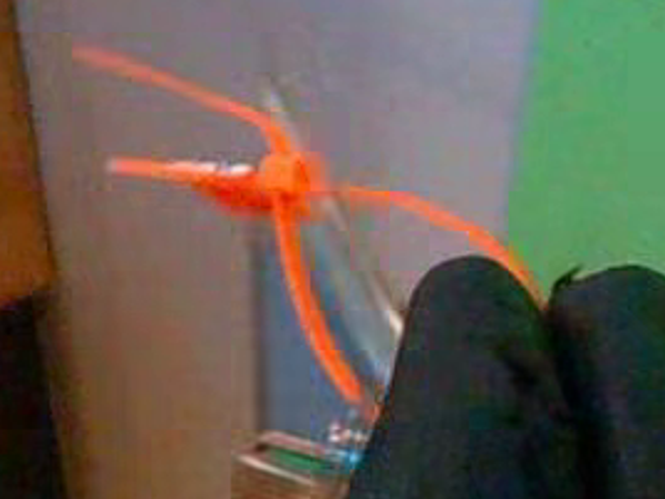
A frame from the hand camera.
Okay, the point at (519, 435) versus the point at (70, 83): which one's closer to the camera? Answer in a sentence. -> From the camera's viewpoint, the closer of the point at (519, 435) and the point at (70, 83) is the point at (519, 435).
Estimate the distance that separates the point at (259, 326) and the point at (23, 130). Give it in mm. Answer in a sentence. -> Taking depth into account, the point at (259, 326) and the point at (23, 130) are 180 mm apart.
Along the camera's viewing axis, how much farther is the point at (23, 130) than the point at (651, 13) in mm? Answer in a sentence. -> Seen from the camera, the point at (23, 130) lies further off than the point at (651, 13) by about 299 mm.
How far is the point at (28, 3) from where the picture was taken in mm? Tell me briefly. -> The point at (28, 3) sits 494 mm from the camera.
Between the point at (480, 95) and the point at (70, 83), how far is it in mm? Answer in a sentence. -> The actual distance between the point at (70, 83) and the point at (480, 95) is close to 268 mm.
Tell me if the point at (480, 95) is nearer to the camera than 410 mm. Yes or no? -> Yes.
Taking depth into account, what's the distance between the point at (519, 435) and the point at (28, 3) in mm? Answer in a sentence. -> Between the point at (519, 435) and the point at (28, 3), the distance is 474 mm.
